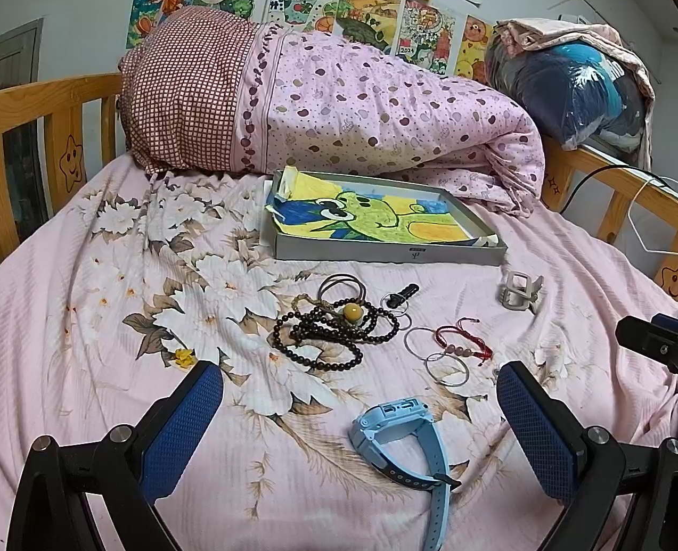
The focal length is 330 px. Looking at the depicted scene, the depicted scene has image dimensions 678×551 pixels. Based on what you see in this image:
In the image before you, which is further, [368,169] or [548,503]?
[368,169]

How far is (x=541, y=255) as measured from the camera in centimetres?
49.8

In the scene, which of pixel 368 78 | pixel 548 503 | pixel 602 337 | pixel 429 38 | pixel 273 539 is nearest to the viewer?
pixel 273 539

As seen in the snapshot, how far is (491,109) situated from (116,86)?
82.2cm

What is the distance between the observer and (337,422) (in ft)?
0.70

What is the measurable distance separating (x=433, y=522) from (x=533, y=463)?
13.1cm

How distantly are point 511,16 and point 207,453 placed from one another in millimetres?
1894

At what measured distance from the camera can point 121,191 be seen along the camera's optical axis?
0.46m

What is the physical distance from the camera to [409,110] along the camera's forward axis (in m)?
0.55

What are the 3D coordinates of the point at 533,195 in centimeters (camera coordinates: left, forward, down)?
(-43.8, 63.1, -18.2)

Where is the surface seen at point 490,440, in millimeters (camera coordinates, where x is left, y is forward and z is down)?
(-119, 217, 133)

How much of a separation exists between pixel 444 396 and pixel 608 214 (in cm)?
65.4

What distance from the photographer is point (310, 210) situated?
0.52m

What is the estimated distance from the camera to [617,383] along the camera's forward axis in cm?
26.1

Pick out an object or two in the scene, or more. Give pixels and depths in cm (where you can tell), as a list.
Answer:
- red cord bracelet (465, 340)
- yellow bead (353, 313): 30.0 cm
- blue watch (401, 440): 21.1 cm
- rolled pink quilt (354, 109): 53.8 cm
- shallow grey box (387, 252): 41.3 cm

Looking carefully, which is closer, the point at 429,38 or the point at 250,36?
the point at 250,36

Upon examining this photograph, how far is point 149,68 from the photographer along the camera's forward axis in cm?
46.8

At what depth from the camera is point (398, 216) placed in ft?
1.84
